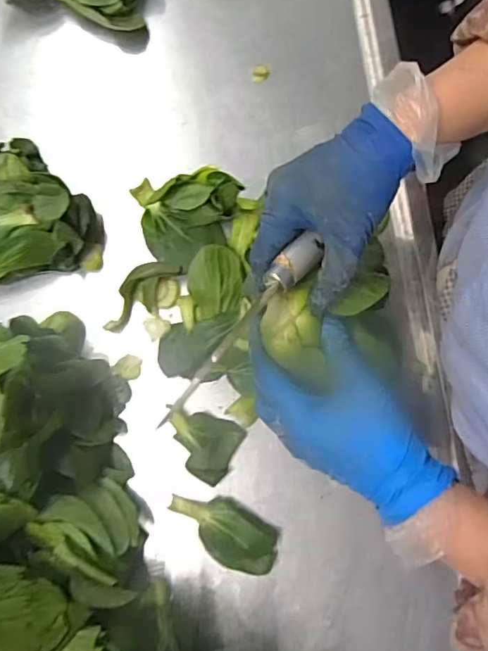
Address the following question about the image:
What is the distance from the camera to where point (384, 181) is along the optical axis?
0.313m

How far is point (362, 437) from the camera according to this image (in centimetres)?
32.0

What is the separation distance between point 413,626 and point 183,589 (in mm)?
185

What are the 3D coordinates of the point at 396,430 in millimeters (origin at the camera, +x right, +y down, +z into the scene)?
(88, 58, 315)

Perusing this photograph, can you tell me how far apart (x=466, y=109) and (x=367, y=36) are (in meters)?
0.250

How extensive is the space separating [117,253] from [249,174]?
0.506 ft

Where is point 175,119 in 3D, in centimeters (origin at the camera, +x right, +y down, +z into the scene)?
(-6.6, -20.4, 51.6)

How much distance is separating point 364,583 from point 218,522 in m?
0.128

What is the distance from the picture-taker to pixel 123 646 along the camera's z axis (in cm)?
41.8

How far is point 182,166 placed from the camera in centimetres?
51.2

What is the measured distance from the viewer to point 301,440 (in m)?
0.332

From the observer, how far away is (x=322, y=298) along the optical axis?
0.329 metres

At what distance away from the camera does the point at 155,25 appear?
53.4 centimetres

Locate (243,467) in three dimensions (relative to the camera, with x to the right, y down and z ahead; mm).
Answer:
(1, 118, 472)

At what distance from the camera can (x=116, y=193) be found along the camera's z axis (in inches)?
20.62

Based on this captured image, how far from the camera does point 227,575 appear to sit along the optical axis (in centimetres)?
46.0
